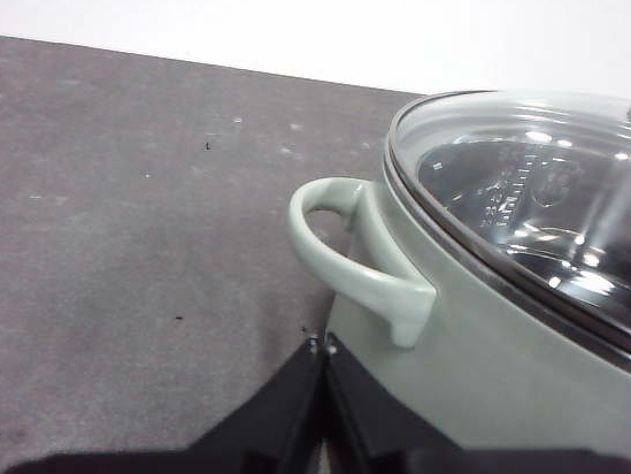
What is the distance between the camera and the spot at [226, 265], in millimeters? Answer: ~354 mm.
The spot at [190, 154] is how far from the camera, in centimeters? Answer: ~49 cm.
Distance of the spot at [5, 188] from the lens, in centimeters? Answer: ~39 cm.
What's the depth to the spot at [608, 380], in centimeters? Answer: ~14 cm.
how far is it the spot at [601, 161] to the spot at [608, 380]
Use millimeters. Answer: ~198 mm.
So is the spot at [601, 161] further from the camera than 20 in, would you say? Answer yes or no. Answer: No.
